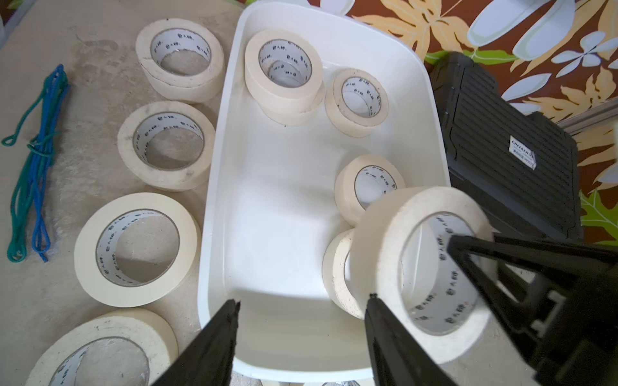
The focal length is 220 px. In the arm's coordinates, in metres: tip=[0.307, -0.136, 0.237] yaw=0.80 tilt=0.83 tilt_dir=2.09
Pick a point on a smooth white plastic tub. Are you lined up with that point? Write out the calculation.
Smooth white plastic tub: pixel (273, 221)
Spot straight below the gripper: (259, 280)
Gap right in the picture ≈ 0.016 m
Gap up in the picture ≈ 0.077 m
Picture right, in the arm's axes = (cos(yaw), sin(yaw)) = (cos(0.80), sin(0.80)) = (0.697, 0.717)
Picture up, in the arm's axes = (-sin(yaw), cos(yaw)) = (-0.717, 0.697)
Move = gap right × picture right + gap up × picture up = 0.016 × (0.697, 0.717) + 0.077 × (-0.717, 0.697) = (-0.044, 0.065) m
New position = tip + move = (0.307, -0.136) + (-0.044, 0.065) = (0.263, -0.071) m
Length of the move = √((-0.044)² + 0.065²) = 0.078 m
Lined up (within 0.02 m)? 0.078 ≥ 0.02, so no
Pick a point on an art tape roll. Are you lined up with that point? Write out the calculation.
Art tape roll: pixel (119, 291)
Spot straight below the gripper: (259, 280)
Gap right in the picture ≈ -0.148 m
Gap up in the picture ≈ -0.006 m
Picture right, in the arm's axes = (cos(yaw), sin(yaw)) = (cos(0.80), sin(0.80)) = (0.697, 0.717)
Picture up, in the arm's axes = (-sin(yaw), cos(yaw)) = (-0.717, 0.697)
Move = gap right × picture right + gap up × picture up = -0.148 × (0.697, 0.717) + (-0.006) × (-0.717, 0.697) = (-0.099, -0.110) m
New position = tip + move = (0.307, -0.136) + (-0.099, -0.110) = (0.208, -0.246) m
Length of the move = √((-0.099)² + (-0.110)²) = 0.148 m
Lined up (within 0.02 m)? 0.148 ≥ 0.02, so no
